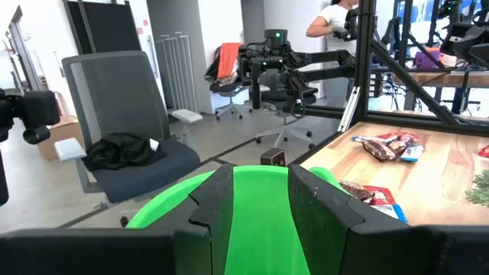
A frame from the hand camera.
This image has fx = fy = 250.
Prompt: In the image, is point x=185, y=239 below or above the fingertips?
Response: below

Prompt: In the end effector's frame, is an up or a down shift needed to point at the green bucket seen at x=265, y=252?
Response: down

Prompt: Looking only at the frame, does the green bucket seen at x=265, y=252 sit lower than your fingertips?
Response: yes

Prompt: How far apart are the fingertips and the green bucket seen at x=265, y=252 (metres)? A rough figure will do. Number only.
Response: 0.17

